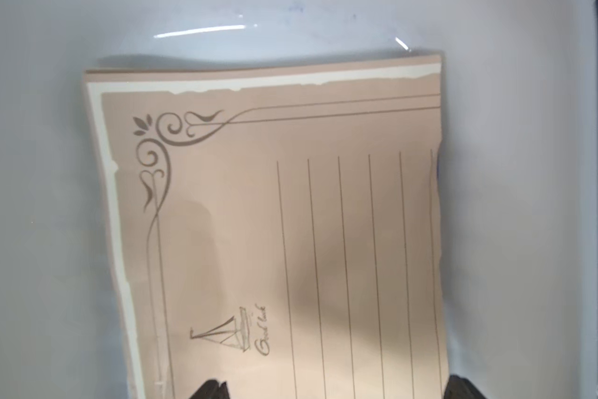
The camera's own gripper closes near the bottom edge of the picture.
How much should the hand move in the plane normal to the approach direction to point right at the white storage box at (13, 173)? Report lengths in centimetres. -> It's 12.4 cm left and 4.8 cm up in the gripper's frame.
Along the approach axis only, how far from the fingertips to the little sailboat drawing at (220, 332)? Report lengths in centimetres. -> It's 3.3 cm.
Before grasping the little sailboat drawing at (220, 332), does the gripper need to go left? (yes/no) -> Yes
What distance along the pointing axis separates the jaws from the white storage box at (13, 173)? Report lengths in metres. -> The white storage box at (13, 173): 0.049 m.
